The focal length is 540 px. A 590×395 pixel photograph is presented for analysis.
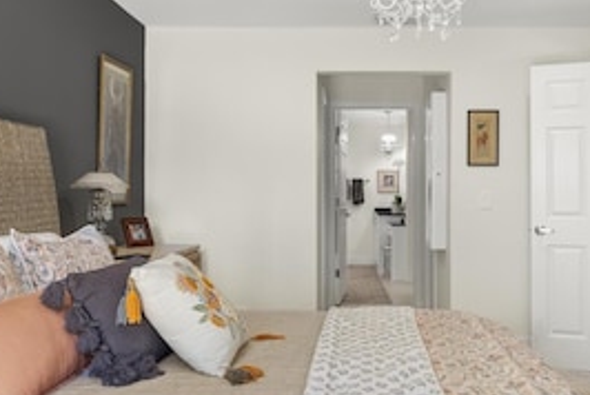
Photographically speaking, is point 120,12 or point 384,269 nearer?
point 120,12

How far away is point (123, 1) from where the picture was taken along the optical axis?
3732mm

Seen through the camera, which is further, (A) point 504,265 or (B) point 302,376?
(A) point 504,265

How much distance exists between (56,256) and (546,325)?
3.12 meters

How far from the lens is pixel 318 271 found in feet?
13.7

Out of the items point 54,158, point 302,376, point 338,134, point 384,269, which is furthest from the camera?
point 384,269

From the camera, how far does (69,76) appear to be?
3158mm

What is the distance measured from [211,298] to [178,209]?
102 inches

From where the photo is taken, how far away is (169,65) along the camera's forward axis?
4.23m

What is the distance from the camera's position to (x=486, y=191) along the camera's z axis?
13.0 ft

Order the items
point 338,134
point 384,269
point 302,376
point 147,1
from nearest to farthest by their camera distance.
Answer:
point 302,376 → point 147,1 → point 338,134 → point 384,269

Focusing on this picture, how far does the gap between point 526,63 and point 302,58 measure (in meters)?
1.70

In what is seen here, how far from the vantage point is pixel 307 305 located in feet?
13.5

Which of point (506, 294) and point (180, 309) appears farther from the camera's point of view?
point (506, 294)

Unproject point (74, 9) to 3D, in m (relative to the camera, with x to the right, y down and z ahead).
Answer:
(-1.20, -1.05, 3.22)

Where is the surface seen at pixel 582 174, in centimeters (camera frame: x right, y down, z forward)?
(199, -16, 348)

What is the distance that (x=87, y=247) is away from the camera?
2148mm

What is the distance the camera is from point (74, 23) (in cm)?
322

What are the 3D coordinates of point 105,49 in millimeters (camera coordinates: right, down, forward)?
(-1160, -928, 3599)

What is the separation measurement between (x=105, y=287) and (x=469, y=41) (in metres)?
3.31

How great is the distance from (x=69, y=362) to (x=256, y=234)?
269 centimetres

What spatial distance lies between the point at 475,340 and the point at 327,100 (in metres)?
3.72

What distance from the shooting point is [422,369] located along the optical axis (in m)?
1.44
